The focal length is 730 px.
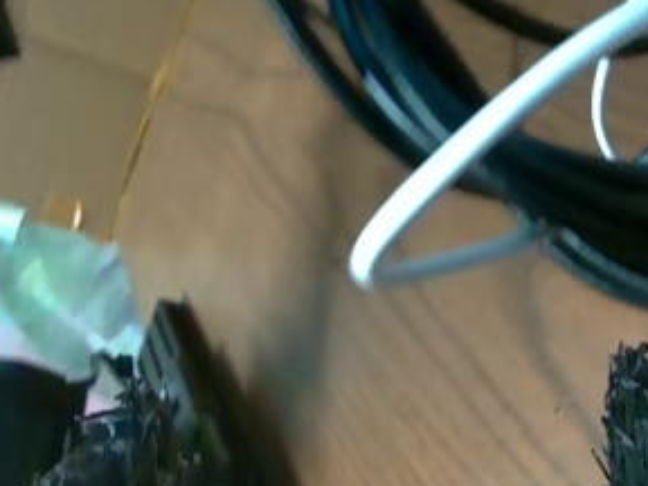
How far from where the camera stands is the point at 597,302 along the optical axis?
227 mm

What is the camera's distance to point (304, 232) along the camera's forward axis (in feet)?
1.42

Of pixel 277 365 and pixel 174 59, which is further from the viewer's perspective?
pixel 174 59

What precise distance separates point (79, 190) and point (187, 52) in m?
0.24

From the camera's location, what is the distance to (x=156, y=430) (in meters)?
0.10

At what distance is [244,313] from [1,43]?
0.37 m

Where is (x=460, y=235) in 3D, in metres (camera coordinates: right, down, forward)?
(0.056, -0.003, 0.298)

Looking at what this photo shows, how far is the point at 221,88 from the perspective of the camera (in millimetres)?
662

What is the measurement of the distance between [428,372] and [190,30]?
2.128ft

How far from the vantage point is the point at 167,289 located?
2.163 feet

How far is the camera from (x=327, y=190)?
1.376 feet

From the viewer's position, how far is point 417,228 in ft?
1.07

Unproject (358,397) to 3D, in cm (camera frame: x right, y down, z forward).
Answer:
(1.7, 7.0, 33.9)

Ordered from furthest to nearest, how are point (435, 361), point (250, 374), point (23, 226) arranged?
point (23, 226), point (250, 374), point (435, 361)

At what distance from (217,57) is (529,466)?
1.829 feet

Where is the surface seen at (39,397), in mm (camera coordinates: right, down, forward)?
(-137, 74, 370)

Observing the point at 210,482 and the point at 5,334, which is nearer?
the point at 210,482

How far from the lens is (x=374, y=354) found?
0.34 metres

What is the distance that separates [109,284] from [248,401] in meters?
0.60

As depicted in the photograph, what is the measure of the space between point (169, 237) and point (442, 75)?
1.980 feet

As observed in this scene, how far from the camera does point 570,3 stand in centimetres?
26.7

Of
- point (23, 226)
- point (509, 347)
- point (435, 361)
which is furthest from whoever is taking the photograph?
point (23, 226)

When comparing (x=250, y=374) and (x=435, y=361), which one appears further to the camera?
(x=250, y=374)
